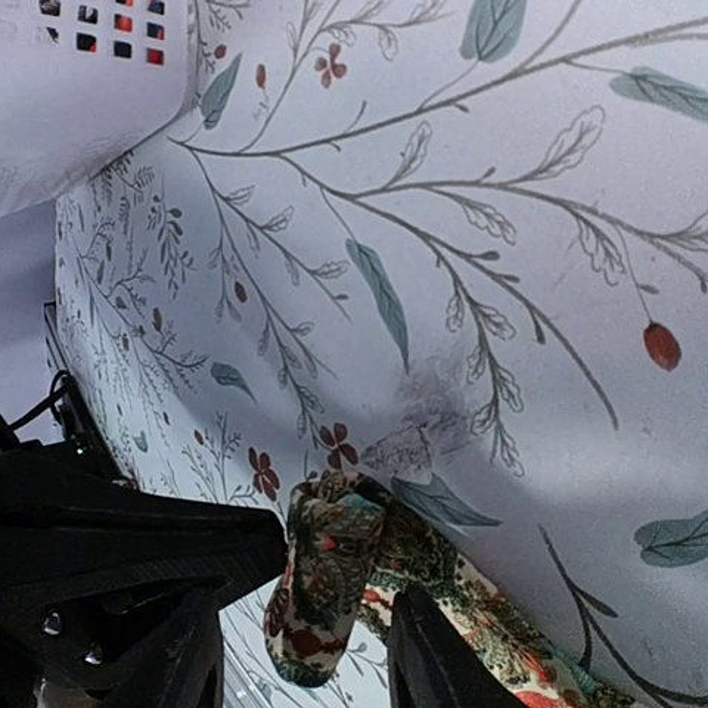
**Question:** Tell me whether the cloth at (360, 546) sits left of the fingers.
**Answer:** no

